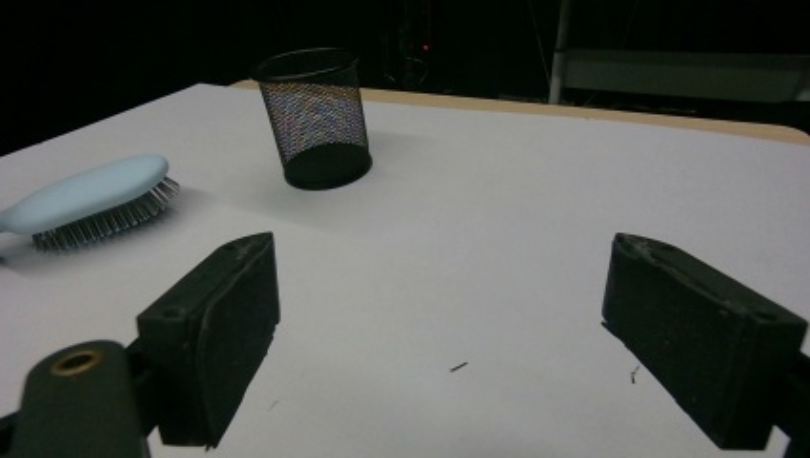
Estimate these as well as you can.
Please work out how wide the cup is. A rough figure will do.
75 millimetres
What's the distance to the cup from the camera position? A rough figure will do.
303 millimetres
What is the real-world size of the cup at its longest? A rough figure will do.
124 millimetres
